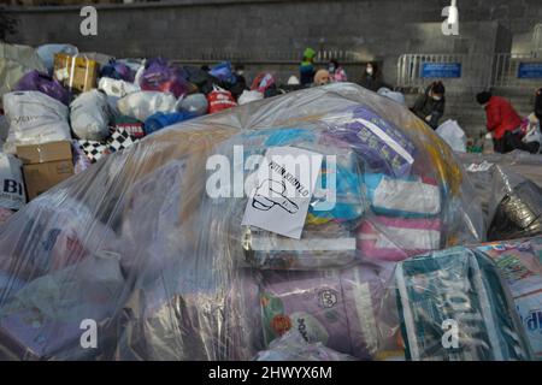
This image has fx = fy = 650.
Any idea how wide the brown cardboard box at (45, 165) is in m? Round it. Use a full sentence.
The width of the brown cardboard box at (45, 165) is 0.4 m.

